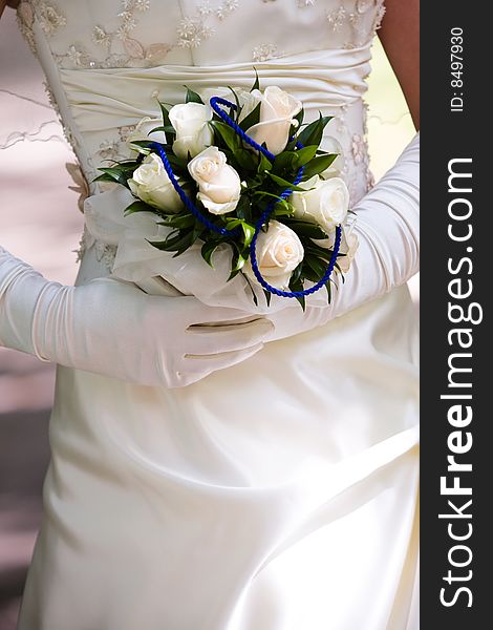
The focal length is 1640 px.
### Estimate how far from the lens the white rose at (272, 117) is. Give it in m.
1.356 metres

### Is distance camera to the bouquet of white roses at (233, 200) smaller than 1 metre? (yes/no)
no

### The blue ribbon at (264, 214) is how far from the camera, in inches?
53.0 inches

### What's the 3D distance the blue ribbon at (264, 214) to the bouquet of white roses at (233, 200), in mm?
32 millimetres

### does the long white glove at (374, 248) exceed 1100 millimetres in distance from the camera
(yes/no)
yes

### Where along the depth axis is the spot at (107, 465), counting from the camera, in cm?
153.2 centimetres

